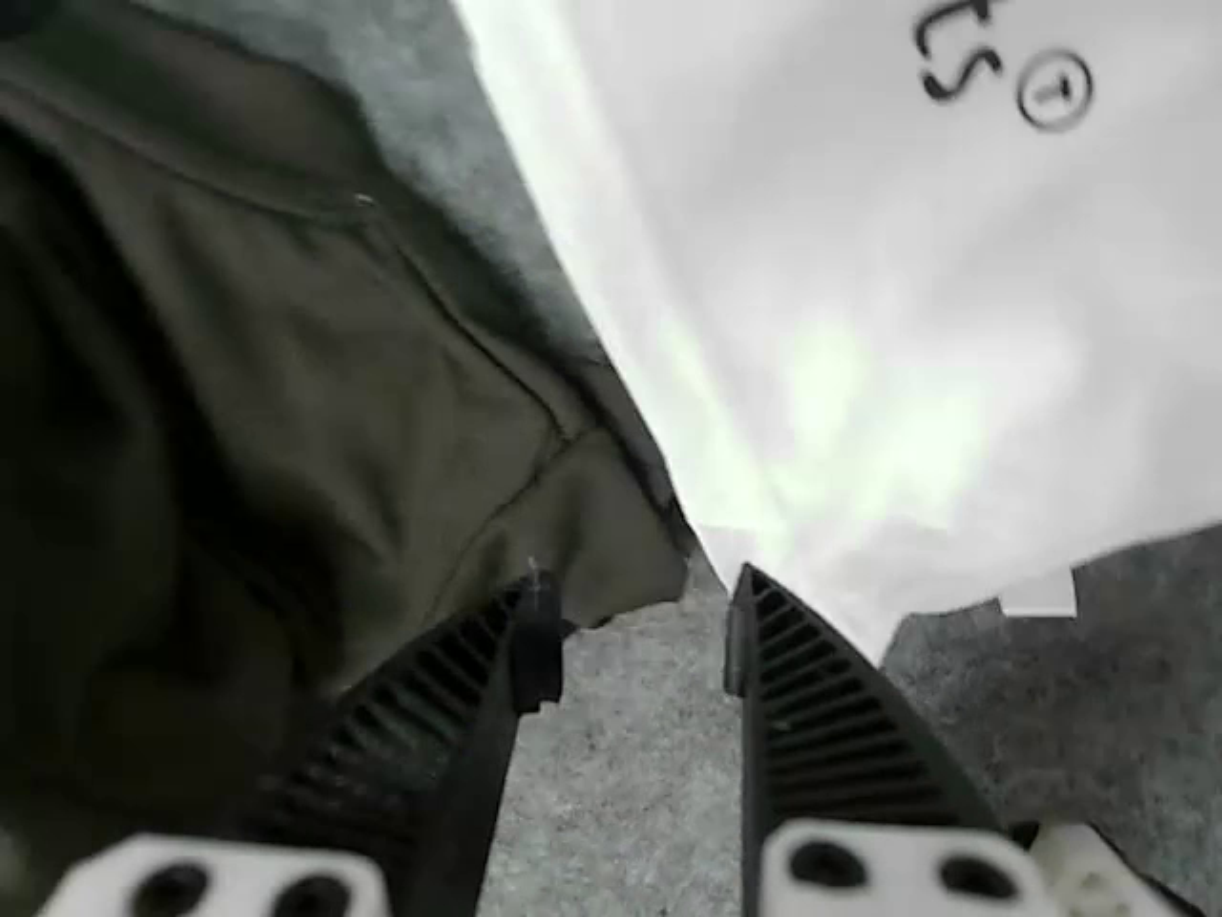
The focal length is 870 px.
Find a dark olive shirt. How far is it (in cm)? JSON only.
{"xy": [249, 383], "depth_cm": 16.2}
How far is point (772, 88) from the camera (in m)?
0.154
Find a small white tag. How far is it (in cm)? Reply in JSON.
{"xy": [1043, 595], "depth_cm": 17.9}
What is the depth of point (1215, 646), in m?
0.192
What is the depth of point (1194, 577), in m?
0.187
